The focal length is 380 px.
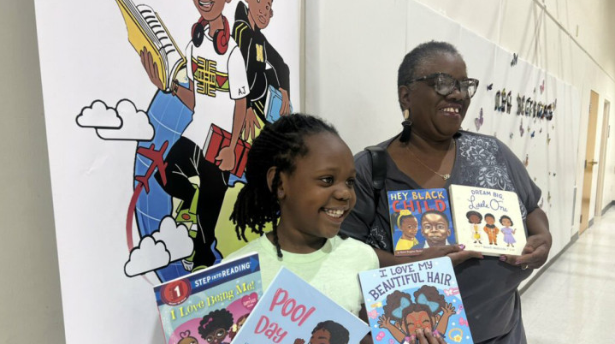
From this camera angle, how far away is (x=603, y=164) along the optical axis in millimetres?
8595

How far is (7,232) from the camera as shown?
804mm

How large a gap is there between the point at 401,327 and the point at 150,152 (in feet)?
2.44

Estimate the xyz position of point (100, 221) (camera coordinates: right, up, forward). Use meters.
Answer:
(-0.46, -0.11, 0.82)

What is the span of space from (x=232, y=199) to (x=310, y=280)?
1.23ft

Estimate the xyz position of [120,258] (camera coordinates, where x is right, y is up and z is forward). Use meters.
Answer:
(-0.43, -0.20, 0.87)

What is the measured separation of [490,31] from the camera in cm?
306

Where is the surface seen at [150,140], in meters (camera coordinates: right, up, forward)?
(-0.39, 0.08, 0.93)

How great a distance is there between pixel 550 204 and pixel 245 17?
15.3 ft

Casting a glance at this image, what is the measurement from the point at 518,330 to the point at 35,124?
1661 millimetres

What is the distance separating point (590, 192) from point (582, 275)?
11.9ft

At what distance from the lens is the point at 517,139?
3.50 m

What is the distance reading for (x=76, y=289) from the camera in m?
0.78

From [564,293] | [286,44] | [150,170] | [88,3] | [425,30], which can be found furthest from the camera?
[564,293]

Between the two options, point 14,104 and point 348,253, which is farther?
point 348,253

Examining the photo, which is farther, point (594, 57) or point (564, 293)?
point (594, 57)

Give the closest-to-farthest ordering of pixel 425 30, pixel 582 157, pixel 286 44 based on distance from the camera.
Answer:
pixel 286 44 < pixel 425 30 < pixel 582 157

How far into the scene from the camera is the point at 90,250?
0.81 metres

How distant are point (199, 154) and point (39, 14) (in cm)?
47

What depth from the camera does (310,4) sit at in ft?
4.90

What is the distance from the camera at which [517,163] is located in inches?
55.6

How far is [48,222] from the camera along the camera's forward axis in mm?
871

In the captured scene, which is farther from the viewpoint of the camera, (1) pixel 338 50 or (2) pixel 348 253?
(1) pixel 338 50
